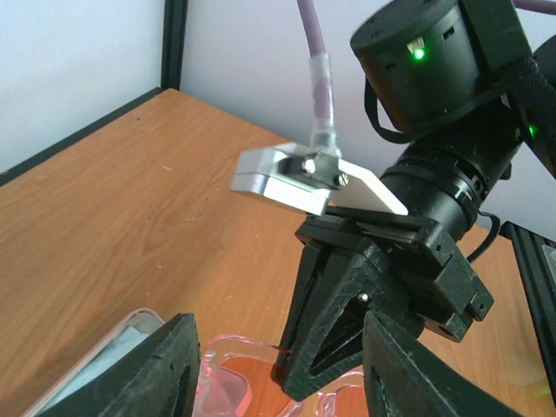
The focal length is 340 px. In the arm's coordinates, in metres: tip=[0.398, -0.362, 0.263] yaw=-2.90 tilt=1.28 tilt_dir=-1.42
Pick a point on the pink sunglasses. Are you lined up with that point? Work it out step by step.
Pink sunglasses: pixel (230, 386)
Spot straight below the gripper: below the image
Gap right in the image ≈ 0.016 m
Gap up in the image ≈ 0.062 m
Image right, in the arm's axes = (cos(yaw), sin(yaw)) = (cos(-2.90), sin(-2.90)) = (-0.971, -0.239)
Image up, in the arm's axes = (-sin(yaw), cos(yaw)) = (0.239, -0.971)
Move = gap right × image right + gap up × image up = 0.016 × (-0.971, -0.239) + 0.062 × (0.239, -0.971) = (-0.001, -0.064) m
New position = tip + move = (0.398, -0.362) + (-0.001, -0.064) = (0.397, -0.426) m
Length of the move = √((-0.001)² + (-0.064)²) = 0.064 m
Lined up (within 0.02 m)? 0.064 ≥ 0.02, so no
